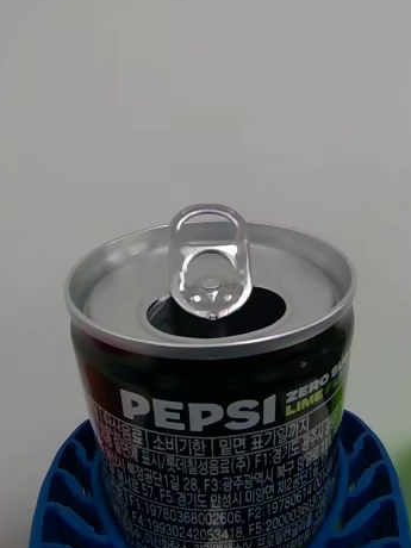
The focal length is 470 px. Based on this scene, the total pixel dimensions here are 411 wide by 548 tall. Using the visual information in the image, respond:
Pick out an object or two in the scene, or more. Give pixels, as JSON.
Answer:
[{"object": "aluminum can", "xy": [213, 402]}]

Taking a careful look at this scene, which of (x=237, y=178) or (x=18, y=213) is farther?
(x=237, y=178)

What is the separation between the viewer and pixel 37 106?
225 mm

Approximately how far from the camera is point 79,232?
0.247 metres

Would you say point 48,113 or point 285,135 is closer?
point 48,113

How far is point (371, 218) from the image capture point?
0.313 m

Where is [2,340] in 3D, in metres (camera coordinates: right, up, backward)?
(-0.106, -0.034, -0.249)

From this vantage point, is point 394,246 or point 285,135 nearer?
point 285,135

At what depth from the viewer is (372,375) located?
13.93 inches

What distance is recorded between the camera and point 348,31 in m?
0.272

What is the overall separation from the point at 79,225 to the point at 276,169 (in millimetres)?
119

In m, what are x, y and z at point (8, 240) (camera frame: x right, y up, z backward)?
(-0.098, 0.017, -0.237)

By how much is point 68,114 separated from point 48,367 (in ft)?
0.442

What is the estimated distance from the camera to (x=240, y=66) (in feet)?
0.833

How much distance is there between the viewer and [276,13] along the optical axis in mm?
255

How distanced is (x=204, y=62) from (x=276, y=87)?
0.046 meters

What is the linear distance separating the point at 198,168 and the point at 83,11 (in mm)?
95

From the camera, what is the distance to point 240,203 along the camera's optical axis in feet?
0.904
